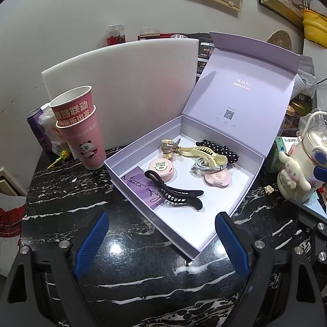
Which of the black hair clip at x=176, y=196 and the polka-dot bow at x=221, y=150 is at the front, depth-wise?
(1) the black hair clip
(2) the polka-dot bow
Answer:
1
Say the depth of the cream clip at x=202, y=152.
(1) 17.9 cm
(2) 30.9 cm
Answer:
2
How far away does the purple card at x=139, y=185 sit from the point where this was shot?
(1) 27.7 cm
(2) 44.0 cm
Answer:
1
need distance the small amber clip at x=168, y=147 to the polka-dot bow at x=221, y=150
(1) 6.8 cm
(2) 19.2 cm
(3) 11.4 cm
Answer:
3
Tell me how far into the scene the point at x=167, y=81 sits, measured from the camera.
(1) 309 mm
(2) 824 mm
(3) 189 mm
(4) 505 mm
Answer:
1
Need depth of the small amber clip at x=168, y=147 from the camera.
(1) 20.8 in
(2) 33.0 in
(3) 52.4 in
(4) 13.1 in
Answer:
4
